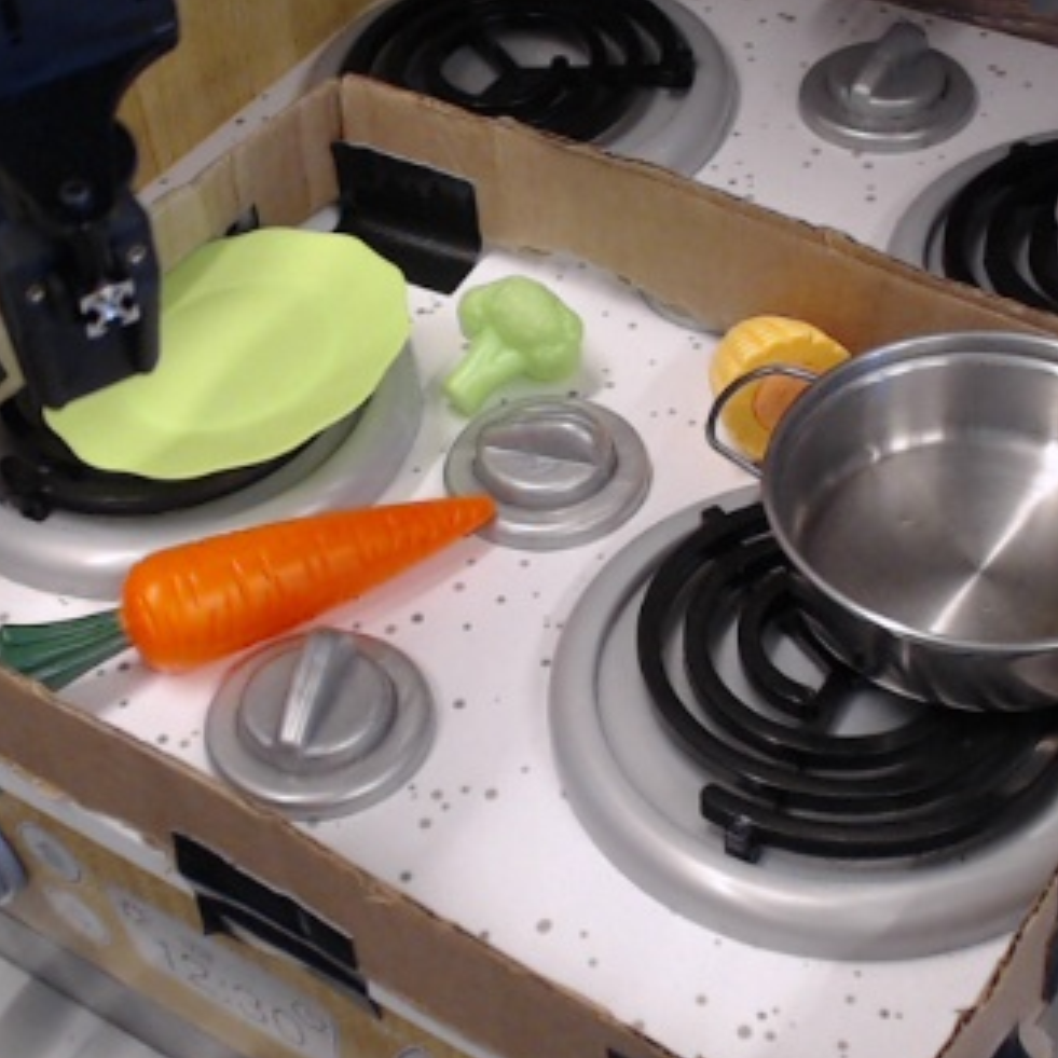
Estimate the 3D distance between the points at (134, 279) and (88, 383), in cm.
3.5
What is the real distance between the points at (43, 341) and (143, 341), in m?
0.028
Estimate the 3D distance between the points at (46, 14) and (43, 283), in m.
0.047
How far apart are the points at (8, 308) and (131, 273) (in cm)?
2.4
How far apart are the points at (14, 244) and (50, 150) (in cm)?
1.9
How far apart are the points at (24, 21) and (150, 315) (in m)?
0.060
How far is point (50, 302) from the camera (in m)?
0.360
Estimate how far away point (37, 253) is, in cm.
35.2
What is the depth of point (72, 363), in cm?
38.7
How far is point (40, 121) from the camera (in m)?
0.352
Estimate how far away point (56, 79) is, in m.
0.359
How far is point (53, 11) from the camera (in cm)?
34.8
